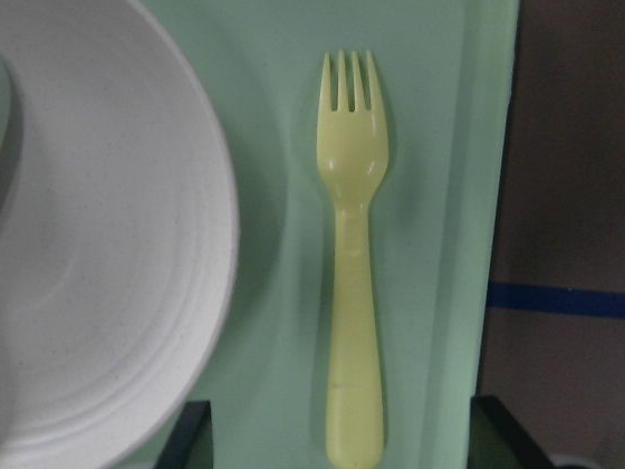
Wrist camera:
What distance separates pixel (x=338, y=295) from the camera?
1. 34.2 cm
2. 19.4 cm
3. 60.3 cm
2

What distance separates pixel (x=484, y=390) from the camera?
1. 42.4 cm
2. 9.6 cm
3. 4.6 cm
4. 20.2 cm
4

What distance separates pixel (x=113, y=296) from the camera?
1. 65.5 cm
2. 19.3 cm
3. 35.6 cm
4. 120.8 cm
2

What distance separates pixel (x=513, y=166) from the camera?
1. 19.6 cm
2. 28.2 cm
1

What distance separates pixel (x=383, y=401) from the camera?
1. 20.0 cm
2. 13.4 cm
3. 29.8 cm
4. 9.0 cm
1

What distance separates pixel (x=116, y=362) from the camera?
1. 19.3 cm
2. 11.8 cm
1

